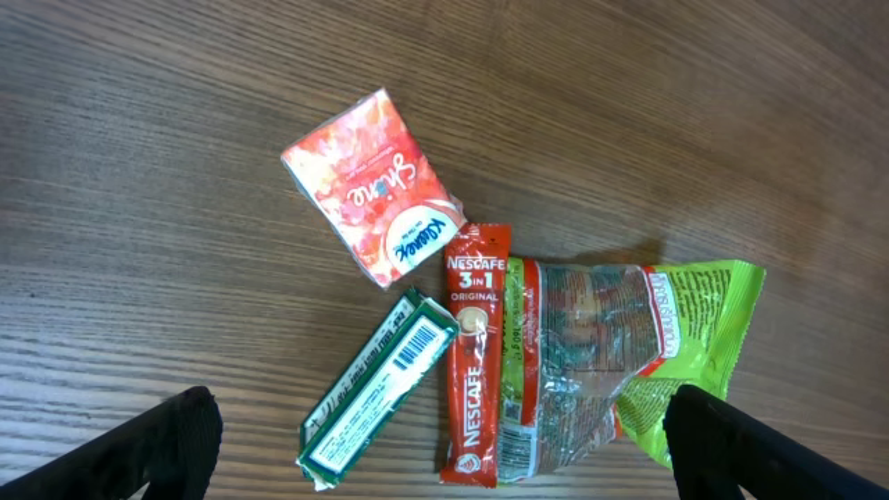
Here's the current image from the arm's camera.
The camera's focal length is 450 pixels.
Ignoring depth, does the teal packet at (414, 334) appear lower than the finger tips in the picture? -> No.
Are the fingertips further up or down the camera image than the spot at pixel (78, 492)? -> Up.
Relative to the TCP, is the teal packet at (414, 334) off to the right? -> No.
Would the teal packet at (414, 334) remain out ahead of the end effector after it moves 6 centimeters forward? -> Yes.
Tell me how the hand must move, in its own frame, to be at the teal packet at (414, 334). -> Left by 1.4 centimeters, down by 5.5 centimeters, forward by 10.0 centimeters.
